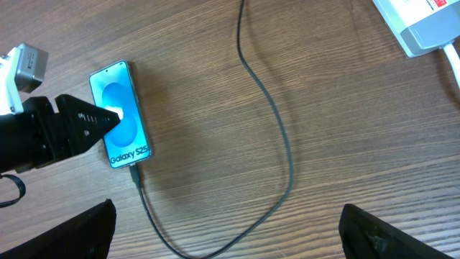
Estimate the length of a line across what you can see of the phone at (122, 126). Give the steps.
True size ~ 14.6 cm
Edge pixels: (107, 67), (132, 164)
Apparent size = sqrt((132 - 107)**2 + (164 - 67)**2) = 100 px
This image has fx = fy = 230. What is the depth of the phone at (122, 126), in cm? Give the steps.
Depth = focal length * true size / apparent size = 230 * 14.6 / 100 = 33.6 cm
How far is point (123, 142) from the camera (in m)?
0.327
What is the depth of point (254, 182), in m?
0.293
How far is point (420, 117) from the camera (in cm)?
25.6
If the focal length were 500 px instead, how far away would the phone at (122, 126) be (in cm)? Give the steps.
Depth = focal length * true size / apparent size = 500 * 14.6 / 100 = 73.0 cm
